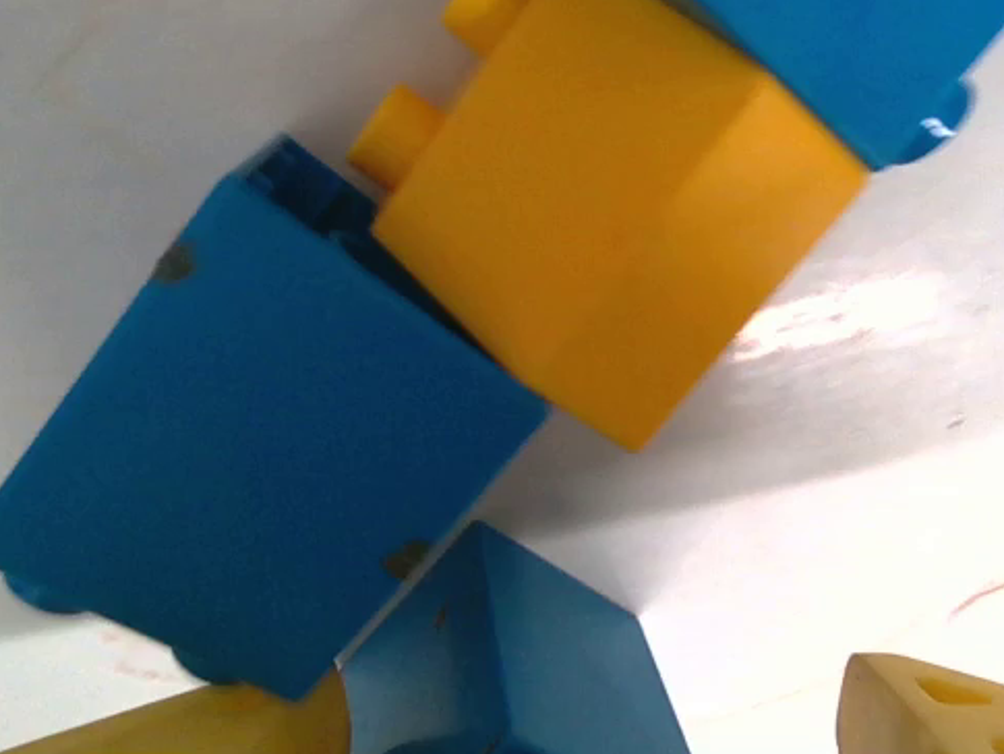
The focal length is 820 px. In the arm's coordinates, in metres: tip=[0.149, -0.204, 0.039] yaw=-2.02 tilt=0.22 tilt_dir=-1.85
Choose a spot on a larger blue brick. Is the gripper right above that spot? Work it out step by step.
Larger blue brick: at (870, 1)
Going straight down, the gripper lands at: (592, 697)
Error right in the image ~ 0.020 m
Error up in the image ~ 0.072 m
Image right, in the arm's axes = (cos(yaw), sin(yaw)) = (cos(-2.02), sin(-2.02)) = (-0.434, -0.901)
Image up, in the arm's axes = (-sin(yaw), cos(yaw)) = (0.901, -0.434)
Move = error right * image right + error up * image up = 0.020 * (-0.434, -0.901) + 0.072 * (0.901, -0.434) = (0.056, -0.049) m
Target = tip + move = (0.149, -0.204) + (0.056, -0.049) = (0.205, -0.253) m
Distance to move = sqrt(0.056**2 + (-0.049)**2) = 0.074 m
Lined up (within 0.02 m)? 0.074 >= 0.02, so no
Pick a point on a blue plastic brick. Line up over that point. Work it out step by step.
Blue plastic brick: at (276, 431)
Going straight down, the gripper lands at: (592, 697)
Error right in the image ~ -0.028 m
Error up in the image ~ 0.040 m
Image right, in the arm's axes = (cos(yaw), sin(yaw)) = (cos(-2.02), sin(-2.02)) = (-0.434, -0.901)
Image up, in the arm's axes = (-sin(yaw), cos(yaw)) = (0.901, -0.434)
Move = error right * image right + error up * image up = -0.028 * (-0.434, -0.901) + 0.040 * (0.901, -0.434) = (0.048, 0.008) m
Target = tip + move = (0.149, -0.204) + (0.048, 0.008) = (0.197, -0.196) m
Distance to move = sqrt(0.048**2 + 0.008**2) = 0.049 m
Lined up before moving (within 0.02 m)? 0.049 >= 0.02, so no
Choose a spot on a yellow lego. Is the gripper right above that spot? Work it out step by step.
Yellow lego: at (622, 187)
Going straight down, the gripper lands at: (592, 697)
Error right in the image ~ 0.002 m
Error up in the image ~ 0.059 m
Image right, in the arm's axes = (cos(yaw), sin(yaw)) = (cos(-2.02), sin(-2.02)) = (-0.434, -0.901)
Image up, in the arm's axes = (-sin(yaw), cos(yaw)) = (0.901, -0.434)
Move = error right * image right + error up * image up = 0.002 * (-0.434, -0.901) + 0.059 * (0.901, -0.434) = (0.052, -0.027) m
Target = tip + move = (0.149, -0.204) + (0.052, -0.027) = (0.201, -0.231) m
Distance to move = sqrt(0.052**2 + (-0.027)**2) = 0.059 m
Lined up (within 0.02 m)? 0.059 >= 0.02, so no
